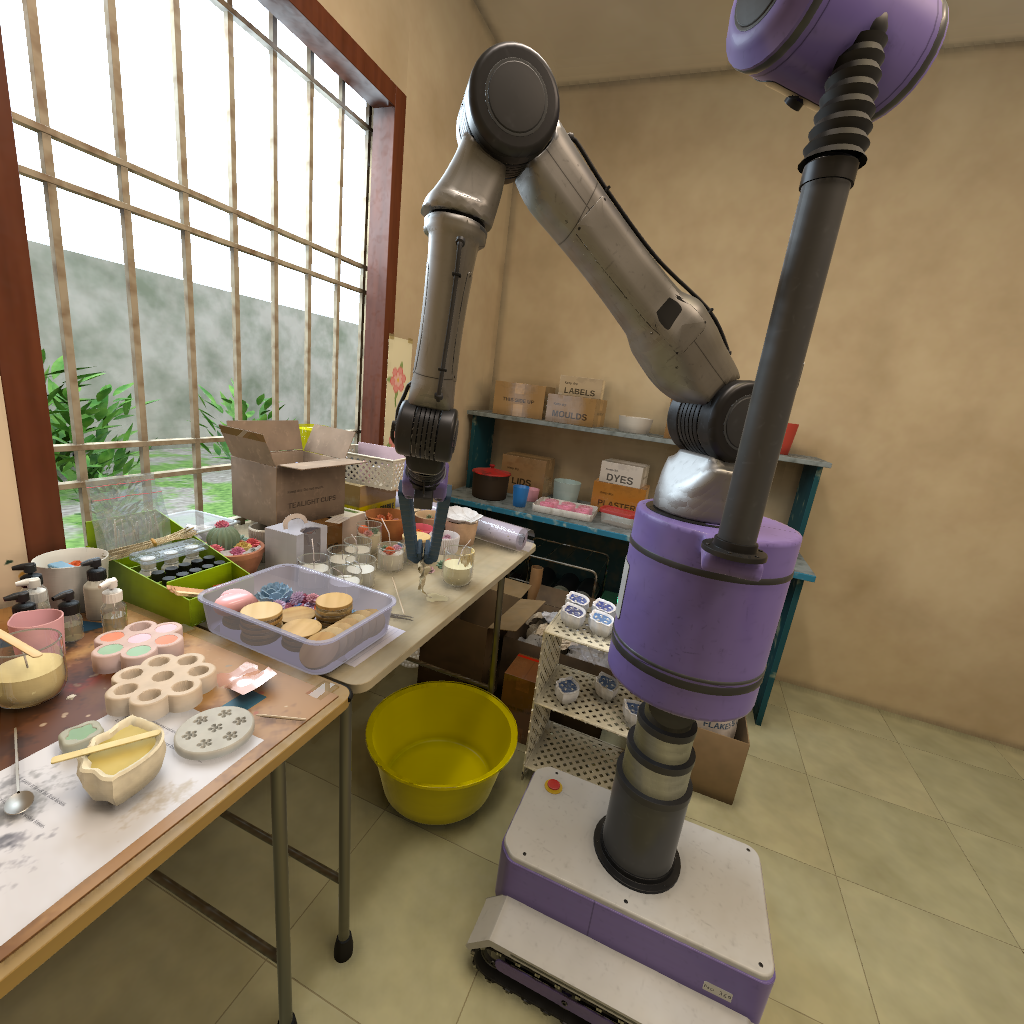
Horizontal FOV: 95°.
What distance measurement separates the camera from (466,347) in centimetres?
223.8

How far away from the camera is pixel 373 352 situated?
1691 millimetres

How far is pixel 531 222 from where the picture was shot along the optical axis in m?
2.343

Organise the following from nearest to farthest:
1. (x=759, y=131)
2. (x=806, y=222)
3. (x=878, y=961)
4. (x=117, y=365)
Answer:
(x=806, y=222), (x=878, y=961), (x=759, y=131), (x=117, y=365)

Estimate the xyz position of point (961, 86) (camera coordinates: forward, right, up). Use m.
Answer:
(1.707, 1.629, 1.542)

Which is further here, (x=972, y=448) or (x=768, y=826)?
(x=972, y=448)

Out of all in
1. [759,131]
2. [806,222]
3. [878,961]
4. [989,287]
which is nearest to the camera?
[806,222]

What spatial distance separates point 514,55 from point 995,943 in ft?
7.169

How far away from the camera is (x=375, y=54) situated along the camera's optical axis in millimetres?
1378

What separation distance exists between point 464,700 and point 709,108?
2.595 metres

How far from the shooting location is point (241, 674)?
74.3 centimetres

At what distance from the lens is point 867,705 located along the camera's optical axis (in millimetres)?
2211

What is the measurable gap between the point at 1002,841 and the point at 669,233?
2.572 meters

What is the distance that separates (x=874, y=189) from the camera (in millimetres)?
1848

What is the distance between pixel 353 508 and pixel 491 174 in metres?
1.046

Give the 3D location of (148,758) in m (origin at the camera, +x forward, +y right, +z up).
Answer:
(0.520, -0.401, -0.272)

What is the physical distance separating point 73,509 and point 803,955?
4.639 meters

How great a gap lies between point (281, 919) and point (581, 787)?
2.391 feet

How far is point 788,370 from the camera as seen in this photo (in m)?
0.602

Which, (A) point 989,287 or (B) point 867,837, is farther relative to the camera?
(A) point 989,287

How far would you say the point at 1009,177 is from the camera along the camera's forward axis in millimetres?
1707

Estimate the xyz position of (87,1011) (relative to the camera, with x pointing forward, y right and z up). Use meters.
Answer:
(0.892, -0.804, -0.946)

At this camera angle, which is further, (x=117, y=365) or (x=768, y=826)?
(x=117, y=365)
